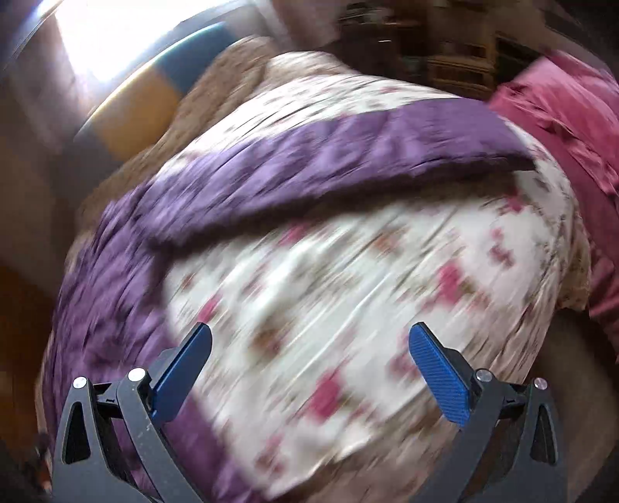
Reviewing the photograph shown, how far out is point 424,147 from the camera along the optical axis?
0.586 feet

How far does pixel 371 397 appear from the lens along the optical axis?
0.11 meters

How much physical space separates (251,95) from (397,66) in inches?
36.05

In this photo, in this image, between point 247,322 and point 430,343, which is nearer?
point 430,343

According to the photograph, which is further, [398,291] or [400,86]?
[400,86]

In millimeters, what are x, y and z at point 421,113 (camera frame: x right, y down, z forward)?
(129, -166, 211)

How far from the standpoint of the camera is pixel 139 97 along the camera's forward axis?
64.3cm

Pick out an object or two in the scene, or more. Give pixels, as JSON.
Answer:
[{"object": "pink cloth", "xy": [572, 116]}]

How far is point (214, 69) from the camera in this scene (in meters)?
0.73

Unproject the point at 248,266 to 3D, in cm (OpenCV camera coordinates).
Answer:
(-5.0, 0.5, 19.8)

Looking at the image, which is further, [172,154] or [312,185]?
[172,154]

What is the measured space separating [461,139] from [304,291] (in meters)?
0.20

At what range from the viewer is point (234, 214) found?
224 mm

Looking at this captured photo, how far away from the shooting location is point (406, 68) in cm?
99.3

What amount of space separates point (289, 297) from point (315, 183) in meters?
0.10

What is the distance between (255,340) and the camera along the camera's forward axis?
0.521 feet

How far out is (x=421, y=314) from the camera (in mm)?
129

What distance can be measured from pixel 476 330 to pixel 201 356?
0.15m
